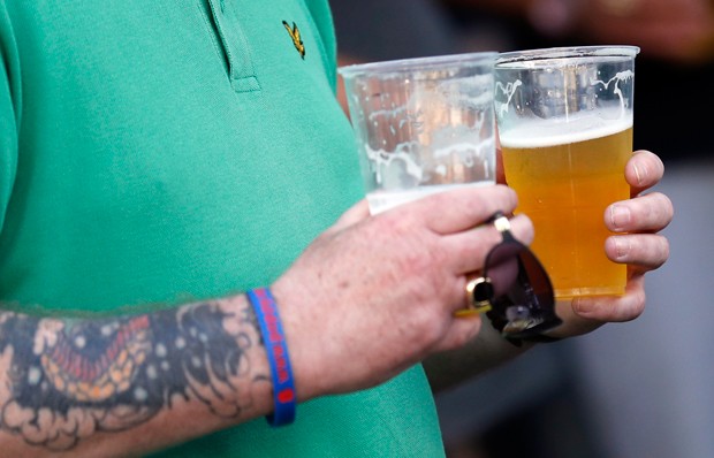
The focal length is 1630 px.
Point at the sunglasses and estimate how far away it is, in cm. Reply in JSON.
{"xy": [514, 289], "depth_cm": 89.3}
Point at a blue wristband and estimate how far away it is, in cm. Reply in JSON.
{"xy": [275, 356], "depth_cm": 90.0}
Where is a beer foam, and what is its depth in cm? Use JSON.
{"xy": [561, 131], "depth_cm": 100.4}
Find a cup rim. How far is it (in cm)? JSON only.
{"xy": [417, 63], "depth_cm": 88.3}
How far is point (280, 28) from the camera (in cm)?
115.6
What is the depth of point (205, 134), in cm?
101.2
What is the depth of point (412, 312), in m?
0.89
